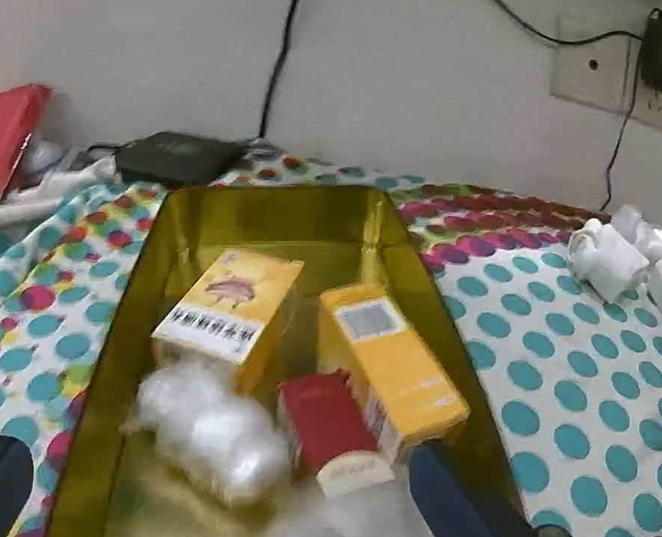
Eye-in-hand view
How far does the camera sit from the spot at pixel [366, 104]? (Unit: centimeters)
Estimated at 45.8 cm.
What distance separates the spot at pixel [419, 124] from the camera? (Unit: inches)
Its depth is about 18.1 in.
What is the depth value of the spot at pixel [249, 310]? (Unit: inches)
The camera is 9.0 in from the spot at pixel [249, 310].
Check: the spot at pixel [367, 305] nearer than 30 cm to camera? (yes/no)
yes
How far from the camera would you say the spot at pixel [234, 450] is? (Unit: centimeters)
Estimated at 15.3 cm.
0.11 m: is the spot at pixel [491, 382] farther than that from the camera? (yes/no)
yes
